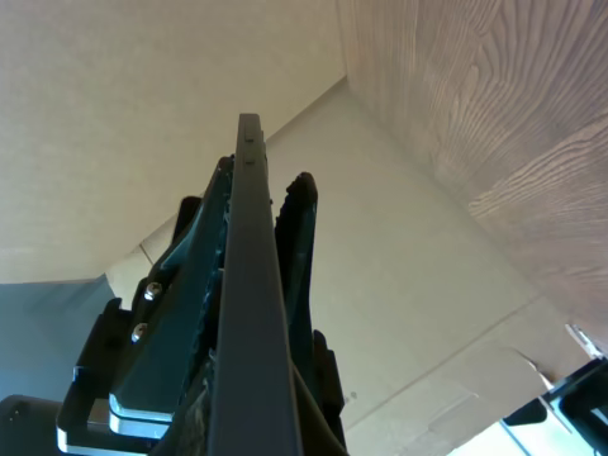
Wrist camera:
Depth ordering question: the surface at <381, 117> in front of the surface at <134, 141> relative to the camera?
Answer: No
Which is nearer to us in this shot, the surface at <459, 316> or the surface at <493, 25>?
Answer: The surface at <493, 25>
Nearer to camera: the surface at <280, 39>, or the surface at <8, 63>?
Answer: The surface at <8, 63>
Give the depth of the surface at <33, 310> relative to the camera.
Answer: 179.6 centimetres
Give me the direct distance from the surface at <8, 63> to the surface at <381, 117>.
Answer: 70.6 centimetres
